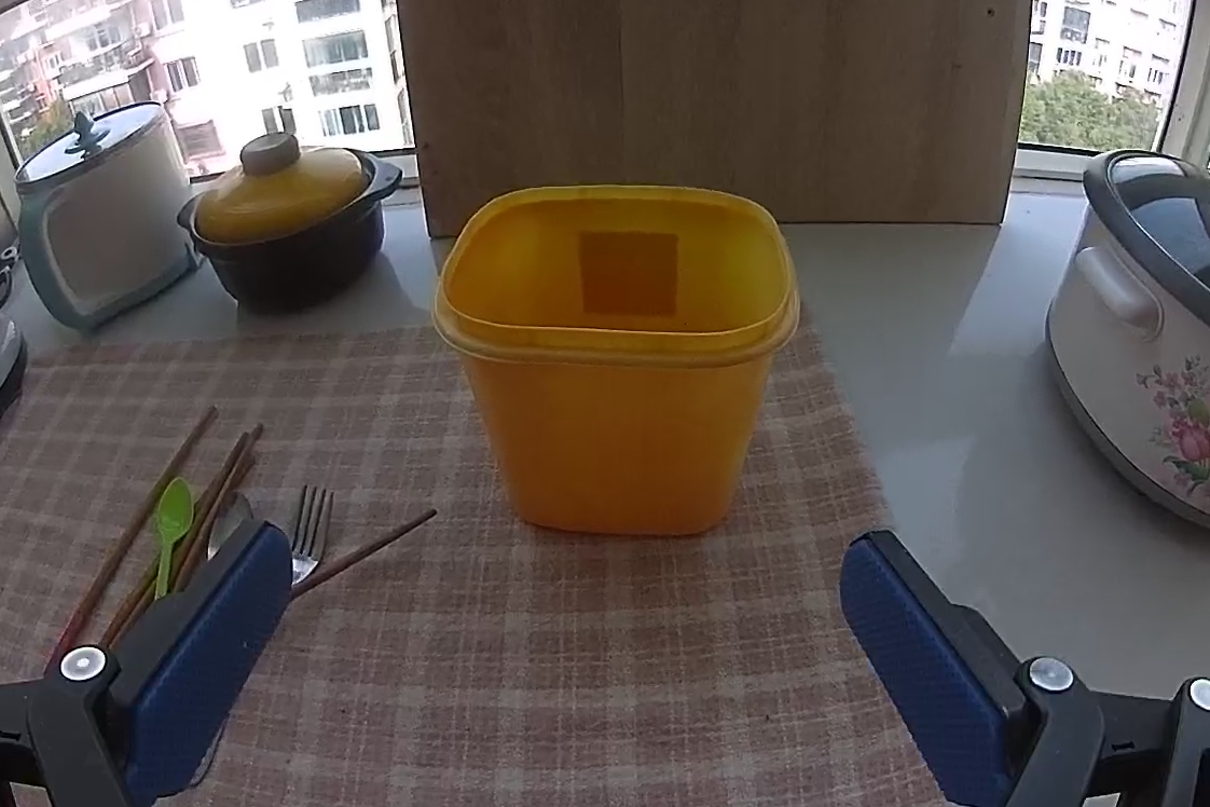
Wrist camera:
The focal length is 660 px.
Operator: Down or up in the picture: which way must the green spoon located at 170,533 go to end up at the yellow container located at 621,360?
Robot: Up.
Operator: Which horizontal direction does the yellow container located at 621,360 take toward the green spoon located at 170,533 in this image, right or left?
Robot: Left.
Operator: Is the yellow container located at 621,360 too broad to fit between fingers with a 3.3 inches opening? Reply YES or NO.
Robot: YES.
